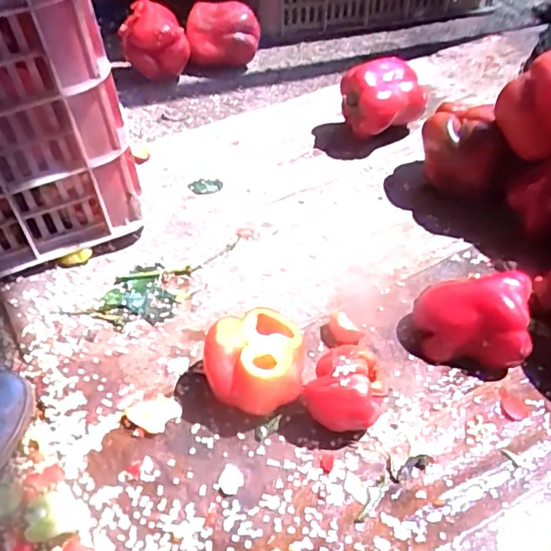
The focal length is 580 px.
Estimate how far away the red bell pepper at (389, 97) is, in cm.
79.6
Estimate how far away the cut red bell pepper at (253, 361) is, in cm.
51.4
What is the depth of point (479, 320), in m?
0.516
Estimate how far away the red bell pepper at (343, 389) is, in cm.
49.6
